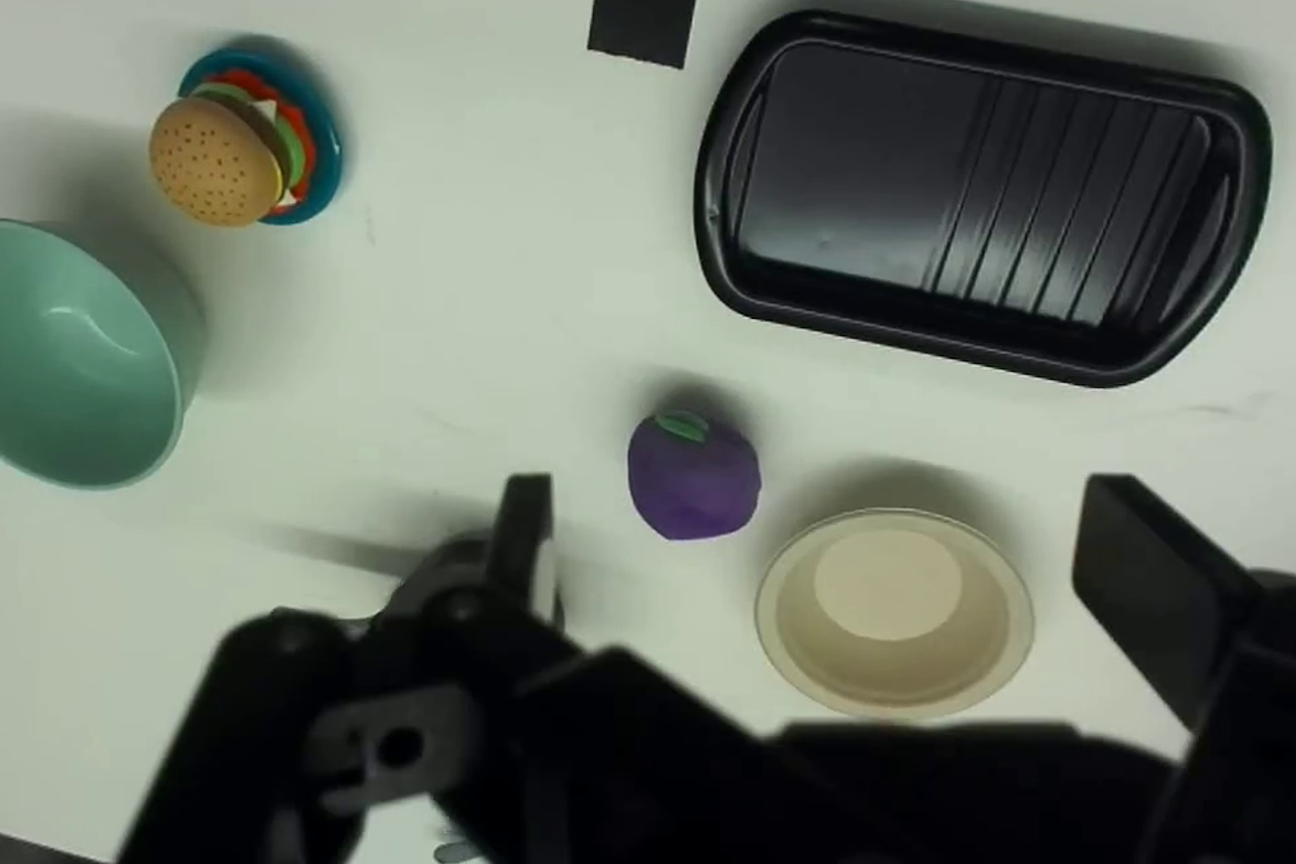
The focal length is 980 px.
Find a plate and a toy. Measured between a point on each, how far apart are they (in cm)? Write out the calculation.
Plate: pixel (893, 610), depth ≈ 61.2 cm
Toy: pixel (695, 475), depth ≈ 52.6 cm
Gap in the image plane ≈ 16.1 cm
Depth gap = 61.2 − 52.6 = 8.6 cm
Straight-line distance = √(gap in the image plane² + depth gap²) = √(16.1² + 8.6²) = 18.3 cm
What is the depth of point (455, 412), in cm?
61.4
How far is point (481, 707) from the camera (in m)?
0.104
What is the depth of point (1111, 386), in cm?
50.2
